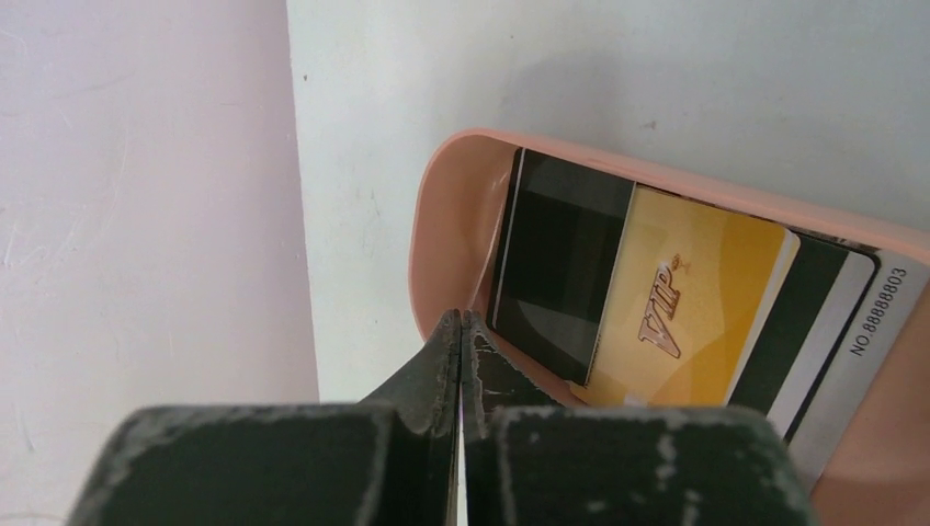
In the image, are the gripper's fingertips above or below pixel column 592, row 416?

The gripper's fingertips appear above pixel column 592, row 416 in the image.

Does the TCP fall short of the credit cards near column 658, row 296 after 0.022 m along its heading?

No.

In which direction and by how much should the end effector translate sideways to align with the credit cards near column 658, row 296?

The left/right displacement of the credit cards near column 658, row 296 relative to the tool tip is 6.4 cm right.

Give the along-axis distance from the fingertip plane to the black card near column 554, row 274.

The axial distance from the jaws to the black card near column 554, row 274 is 3.2 cm.

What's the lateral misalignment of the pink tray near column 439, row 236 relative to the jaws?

To line the gripper up with the pink tray near column 439, row 236, it needs to move 1.0 cm left.

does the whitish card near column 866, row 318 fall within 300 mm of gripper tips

Yes.

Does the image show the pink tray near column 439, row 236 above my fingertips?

Yes.

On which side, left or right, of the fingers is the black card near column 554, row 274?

To grasp the black card near column 554, row 274, the jaws have to slide right.

